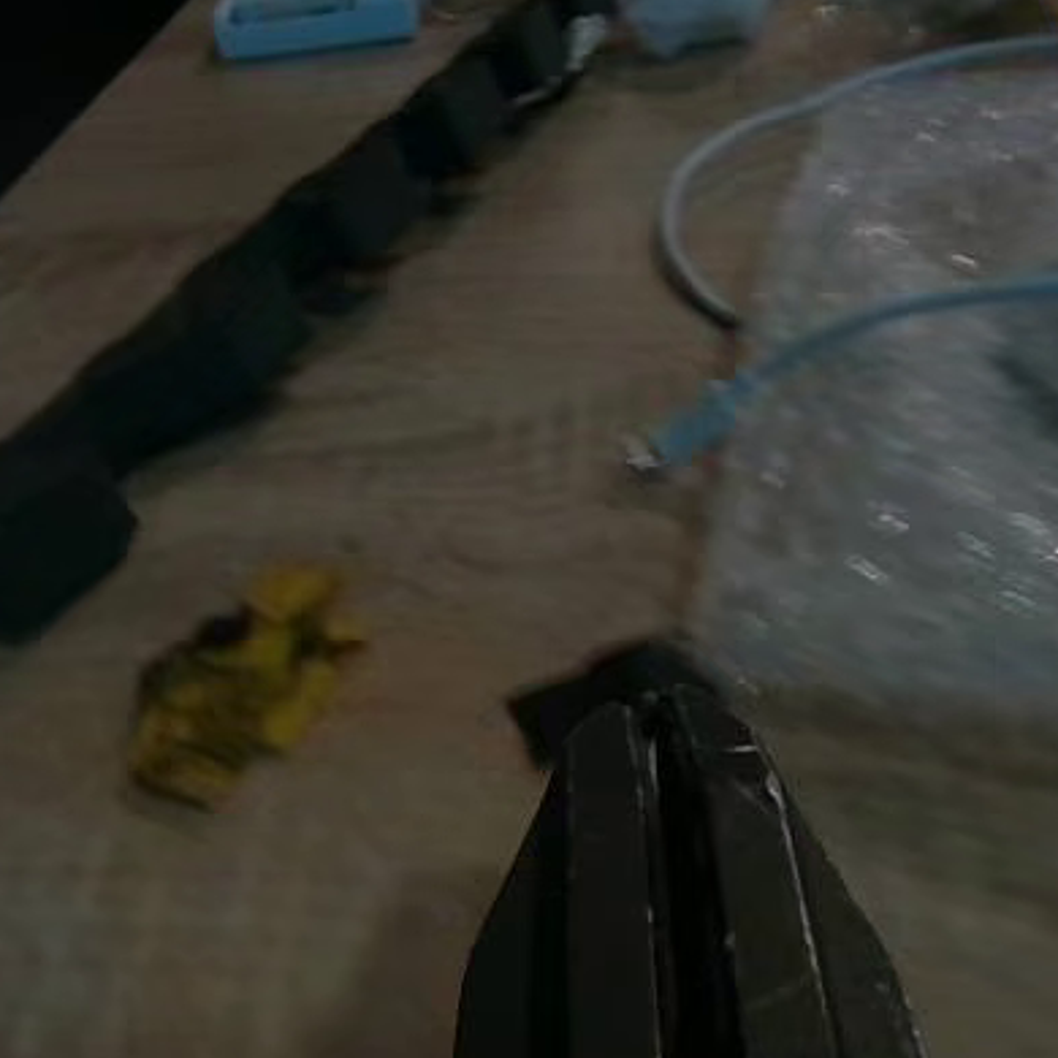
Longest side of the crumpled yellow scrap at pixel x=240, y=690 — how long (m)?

0.045 m

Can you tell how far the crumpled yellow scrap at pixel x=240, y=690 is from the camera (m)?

0.178 m

